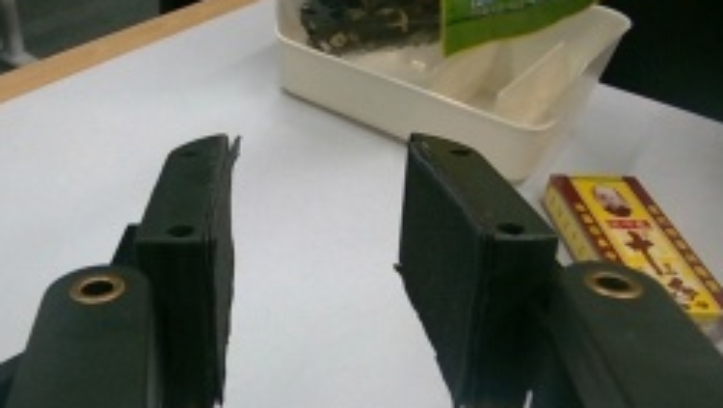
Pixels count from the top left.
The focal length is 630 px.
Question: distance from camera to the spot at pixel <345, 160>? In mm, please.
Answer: Looks like 452 mm.

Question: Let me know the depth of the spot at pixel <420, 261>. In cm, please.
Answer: Close to 10.8 cm.

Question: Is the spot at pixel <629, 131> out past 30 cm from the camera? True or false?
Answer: True.

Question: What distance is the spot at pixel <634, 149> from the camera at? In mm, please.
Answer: The camera is 524 mm from the spot at pixel <634, 149>.

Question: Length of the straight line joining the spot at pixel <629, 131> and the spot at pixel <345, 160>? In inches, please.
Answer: Approximately 9.8 in.

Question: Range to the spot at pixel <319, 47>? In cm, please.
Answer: It's about 49.5 cm away.

